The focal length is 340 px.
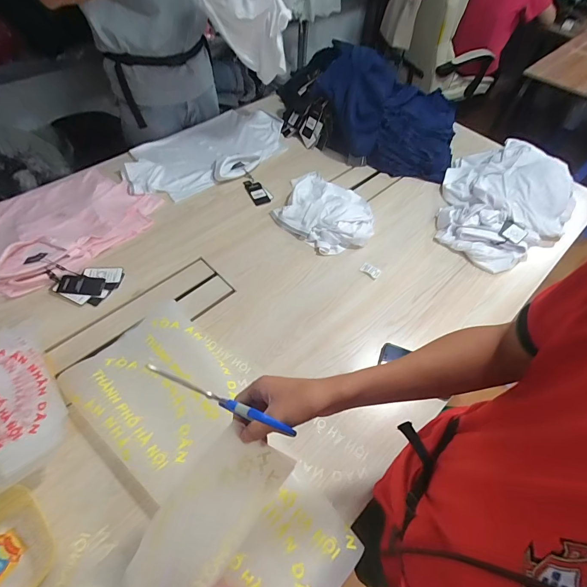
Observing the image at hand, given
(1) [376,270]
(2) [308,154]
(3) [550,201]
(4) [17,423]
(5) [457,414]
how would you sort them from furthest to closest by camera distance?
(2) [308,154] > (3) [550,201] > (1) [376,270] > (4) [17,423] > (5) [457,414]

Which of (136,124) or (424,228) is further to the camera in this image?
(136,124)

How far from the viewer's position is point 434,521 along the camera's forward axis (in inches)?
14.70

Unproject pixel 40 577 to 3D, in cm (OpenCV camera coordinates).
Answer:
(-38.2, 43.2, 52.3)

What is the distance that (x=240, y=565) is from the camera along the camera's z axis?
49.5 centimetres

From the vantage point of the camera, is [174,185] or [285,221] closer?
[285,221]

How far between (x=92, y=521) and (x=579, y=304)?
2.491 ft

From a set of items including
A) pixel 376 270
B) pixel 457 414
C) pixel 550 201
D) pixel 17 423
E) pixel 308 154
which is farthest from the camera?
pixel 308 154

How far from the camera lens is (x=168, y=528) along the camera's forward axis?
534 millimetres

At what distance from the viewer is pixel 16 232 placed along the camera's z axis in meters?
0.948

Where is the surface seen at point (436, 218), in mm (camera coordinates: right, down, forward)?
(444, -230, 1036)

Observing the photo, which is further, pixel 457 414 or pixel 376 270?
pixel 376 270

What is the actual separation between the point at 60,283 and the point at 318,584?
82.2 centimetres

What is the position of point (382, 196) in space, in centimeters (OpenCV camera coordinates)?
(29.7, -32.0, 111.6)

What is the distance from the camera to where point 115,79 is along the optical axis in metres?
1.114

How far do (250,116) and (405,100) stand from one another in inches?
22.56

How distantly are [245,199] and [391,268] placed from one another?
0.489 m

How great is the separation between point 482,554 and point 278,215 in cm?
88.7

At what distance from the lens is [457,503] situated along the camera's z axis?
33.3cm

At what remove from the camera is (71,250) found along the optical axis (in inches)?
34.33

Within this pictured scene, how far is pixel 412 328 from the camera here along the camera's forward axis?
2.762 feet

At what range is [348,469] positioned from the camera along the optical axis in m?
0.624

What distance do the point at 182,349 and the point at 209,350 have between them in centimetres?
5.6
